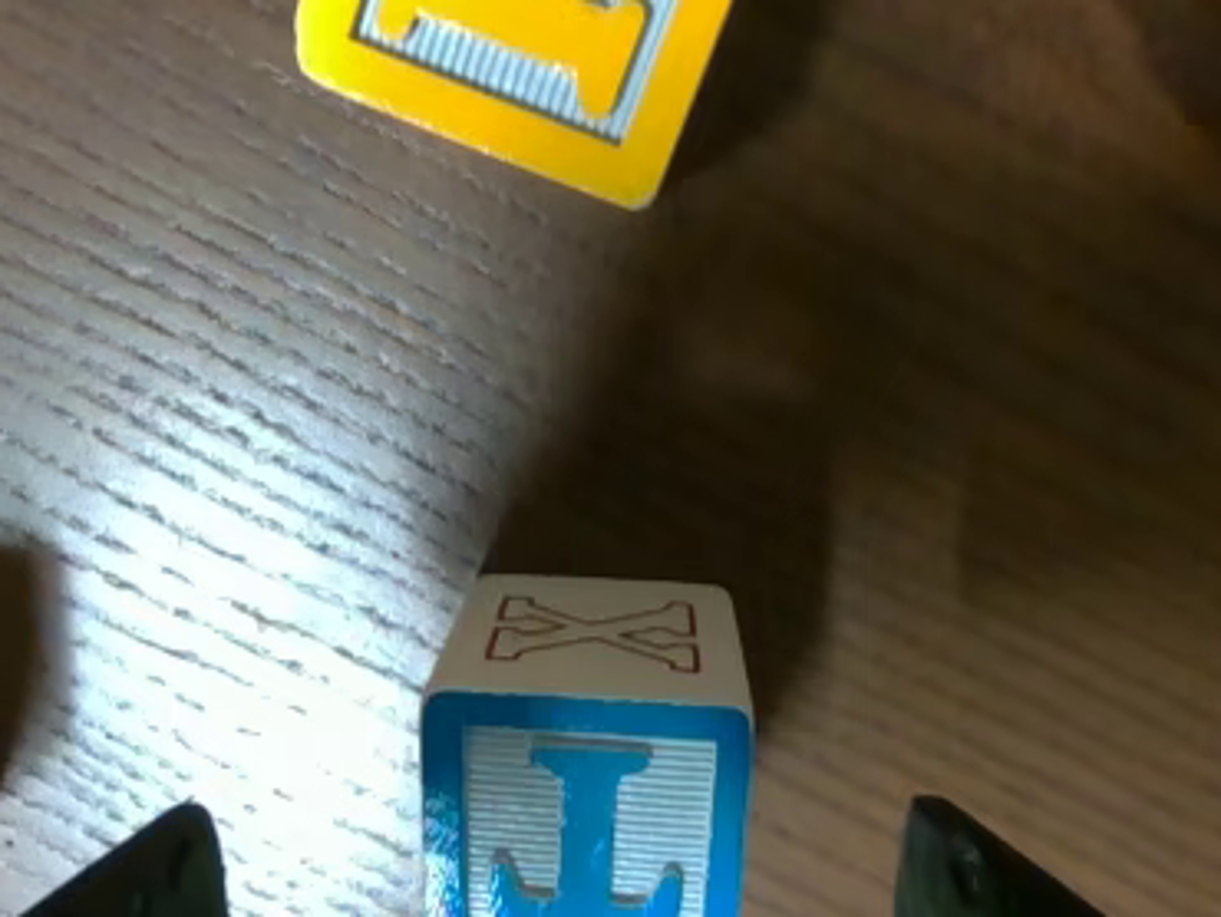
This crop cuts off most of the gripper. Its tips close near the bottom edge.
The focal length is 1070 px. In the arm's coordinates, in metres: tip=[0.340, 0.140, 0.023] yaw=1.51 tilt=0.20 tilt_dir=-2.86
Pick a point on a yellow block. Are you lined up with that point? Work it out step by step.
Yellow block: pixel (519, 28)
Spot straight below the gripper: (542, 866)
Gap right in the picture ~ -0.001 m
Gap up in the picture ~ 0.072 m
Picture right, in the arm's axes = (cos(yaw), sin(yaw)) = (cos(1.51), sin(1.51)) = (0.061, 0.998)
Picture up, in the arm's axes = (-sin(yaw), cos(yaw)) = (-0.998, 0.061)
Move = gap right * picture right + gap up * picture up = -0.001 * (0.061, 0.998) + 0.072 * (-0.998, 0.061) = (-0.072, 0.003) m
New position = tip + move = (0.340, 0.140) + (-0.072, 0.003) = (0.268, 0.143) m
Distance to move = sqrt((-0.072)**2 + 0.003**2) = 0.072 m
Lined up (within 0.02 m)? 0.072 >= 0.02, so no
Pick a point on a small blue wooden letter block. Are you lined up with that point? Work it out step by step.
Small blue wooden letter block: pixel (585, 720)
Spot straight below the gripper: (542, 866)
Gap right in the picture ~ 0.004 m
Gap up in the picture ~ 0.015 m
Picture right, in the arm's axes = (cos(yaw), sin(yaw)) = (cos(1.51), sin(1.51)) = (0.061, 0.998)
Picture up, in the arm's axes = (-sin(yaw), cos(yaw)) = (-0.998, 0.061)
Move = gap right * picture right + gap up * picture up = 0.004 * (0.061, 0.998) + 0.015 * (-0.998, 0.061) = (-0.015, 0.005) m
New position = tip + move = (0.340, 0.140) + (-0.015, 0.005) = (0.325, 0.145) m
Distance to move = sqrt((-0.015)**2 + 0.005**2) = 0.016 m
Lined up (within 0.02 m)? 0.016 < 0.02, so yes
